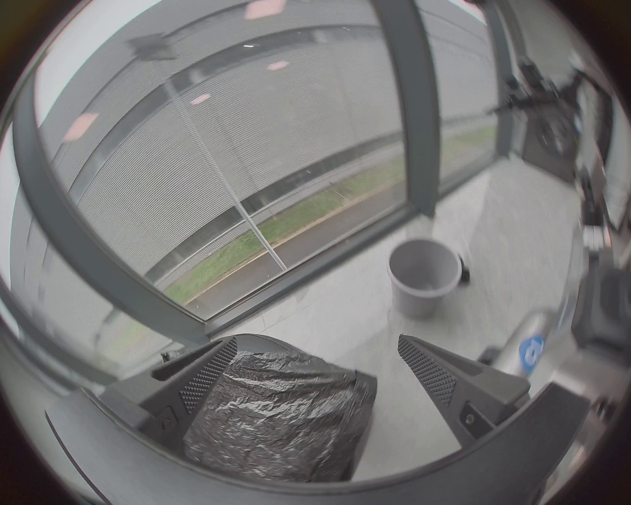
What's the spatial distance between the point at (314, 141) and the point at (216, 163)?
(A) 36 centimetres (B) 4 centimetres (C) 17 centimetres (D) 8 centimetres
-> (A)
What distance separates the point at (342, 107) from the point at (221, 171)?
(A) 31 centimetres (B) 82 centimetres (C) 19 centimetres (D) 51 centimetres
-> (D)
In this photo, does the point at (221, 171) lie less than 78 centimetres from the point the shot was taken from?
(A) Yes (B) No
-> (A)
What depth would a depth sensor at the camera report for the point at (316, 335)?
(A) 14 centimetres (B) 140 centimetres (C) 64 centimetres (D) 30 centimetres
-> (C)
